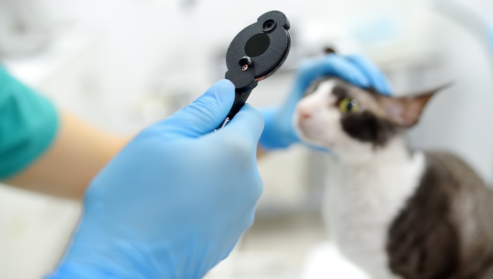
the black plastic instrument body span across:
4 cm.
